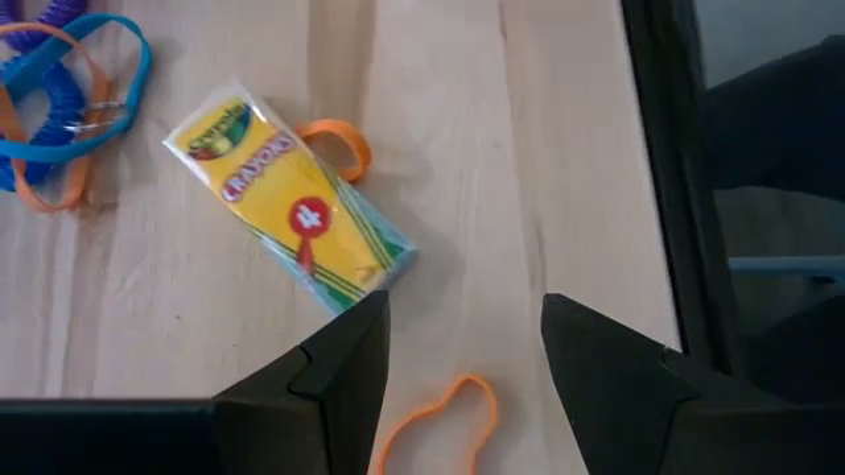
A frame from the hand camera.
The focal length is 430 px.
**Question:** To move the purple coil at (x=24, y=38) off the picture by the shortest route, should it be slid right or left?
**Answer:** left

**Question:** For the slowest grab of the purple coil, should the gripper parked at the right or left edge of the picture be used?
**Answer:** right

